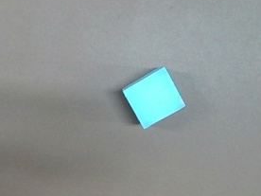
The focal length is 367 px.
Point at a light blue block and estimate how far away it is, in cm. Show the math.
Pixel: (153, 98)
Endpoints: (130, 109), (175, 86)
Apparent span = √((175 − 130)² + (109 − 86)²) = 51 px
Physical span ≈ 6.5 cm
Distance = focal length × physical span / apparent span = 367 × 6.5 / 51 = 46.8 cm
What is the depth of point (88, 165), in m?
0.554
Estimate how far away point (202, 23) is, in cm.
50.4
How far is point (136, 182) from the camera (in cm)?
55.2
